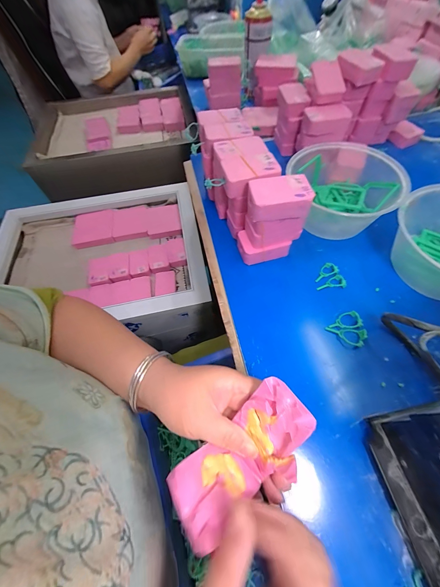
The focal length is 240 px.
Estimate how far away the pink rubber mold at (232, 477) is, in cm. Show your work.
Edges: (182, 527), (305, 406)
True size ≈ 12.5 cm
Apparent size = √((305 - 182)² + (527 - 406)²) = 173 px
Depth = focal length × true size / apparent size = 240 × 12.5 / 173 = 17.3 cm
